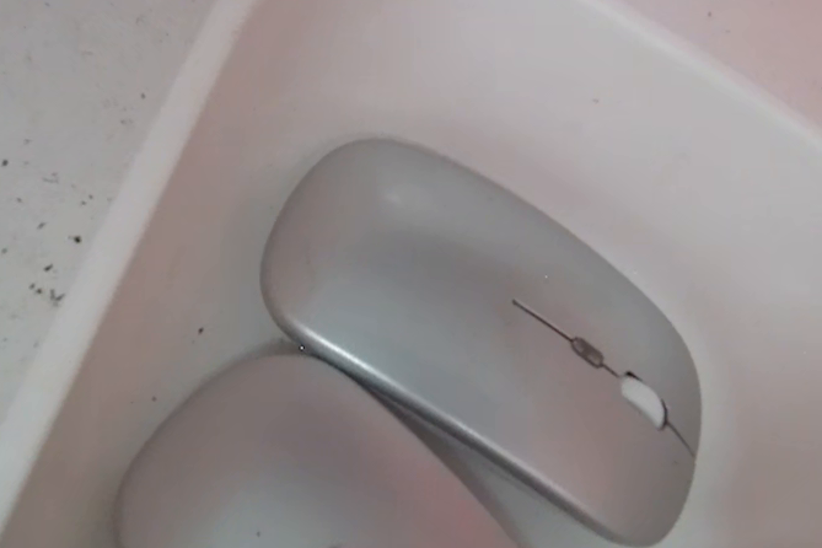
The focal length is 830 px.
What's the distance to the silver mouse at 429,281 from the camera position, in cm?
19
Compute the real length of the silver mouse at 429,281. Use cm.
11
